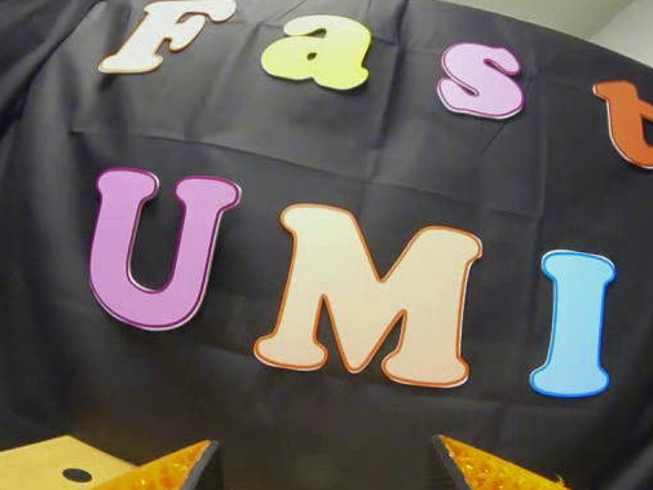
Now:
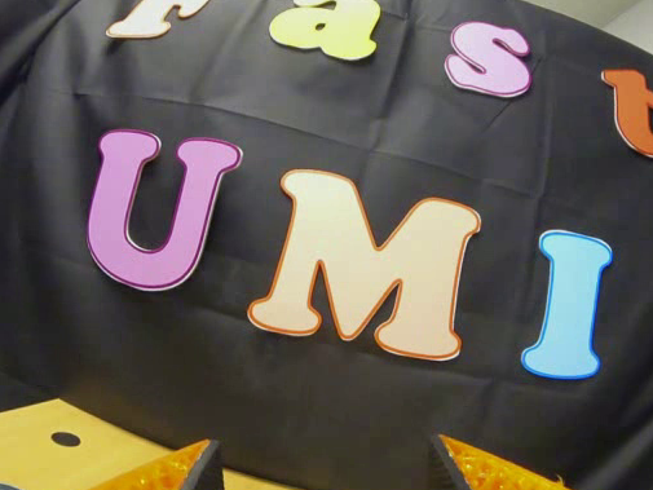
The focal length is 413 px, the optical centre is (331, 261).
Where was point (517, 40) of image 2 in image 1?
[508, 59]
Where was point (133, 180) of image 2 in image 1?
[133, 219]
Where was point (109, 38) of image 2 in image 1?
[101, 73]
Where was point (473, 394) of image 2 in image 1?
[484, 418]
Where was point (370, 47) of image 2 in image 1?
[362, 75]
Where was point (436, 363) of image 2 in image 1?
[445, 390]
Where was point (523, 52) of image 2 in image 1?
[514, 71]
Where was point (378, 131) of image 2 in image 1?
[375, 161]
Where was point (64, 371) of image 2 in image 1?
[71, 410]
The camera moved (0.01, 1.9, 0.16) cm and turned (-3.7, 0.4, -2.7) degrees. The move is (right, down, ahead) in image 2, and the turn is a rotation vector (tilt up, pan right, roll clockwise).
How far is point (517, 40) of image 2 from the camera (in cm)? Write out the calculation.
In image 1: (508, 59)
Lens distortion: too large to triangulate
Depth by eye ≈ 80.3 cm
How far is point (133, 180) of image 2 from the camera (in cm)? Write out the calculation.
In image 1: (133, 219)
Lens distortion: too large to triangulate
Depth by eye ≈ 72.0 cm
